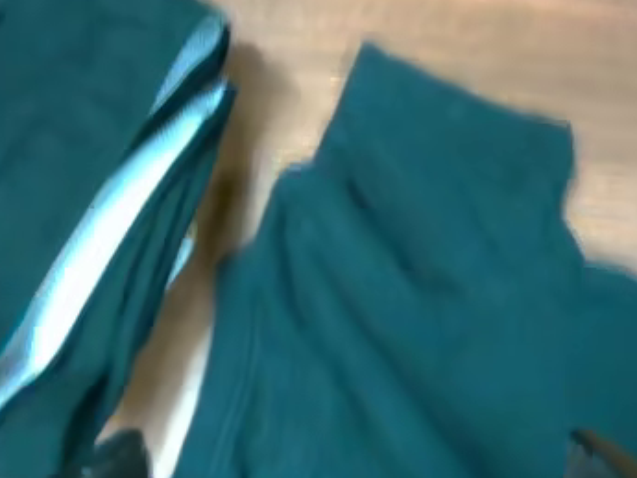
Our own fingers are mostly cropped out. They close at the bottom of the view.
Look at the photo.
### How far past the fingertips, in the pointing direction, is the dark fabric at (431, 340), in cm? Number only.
18

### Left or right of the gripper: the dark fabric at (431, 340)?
right

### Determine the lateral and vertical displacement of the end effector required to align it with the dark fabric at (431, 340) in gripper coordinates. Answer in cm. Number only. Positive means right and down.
[4, 11]

